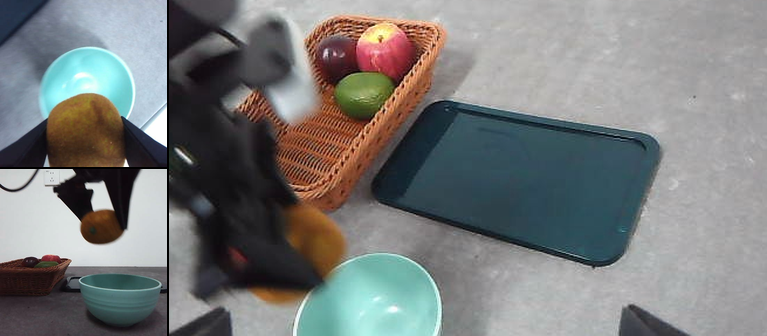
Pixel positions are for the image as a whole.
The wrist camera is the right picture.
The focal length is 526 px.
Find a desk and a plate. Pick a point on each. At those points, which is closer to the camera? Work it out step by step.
Desk: pixel (697, 57), depth ≈ 59.6 cm
Plate: pixel (515, 182), depth ≈ 53.5 cm
Comparison: 53.5 < 59.6
Answer: plate
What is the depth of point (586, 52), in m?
0.647
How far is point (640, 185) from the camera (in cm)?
49.4
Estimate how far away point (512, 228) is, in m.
0.499
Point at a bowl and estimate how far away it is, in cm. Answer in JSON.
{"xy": [368, 321], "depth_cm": 46.4}
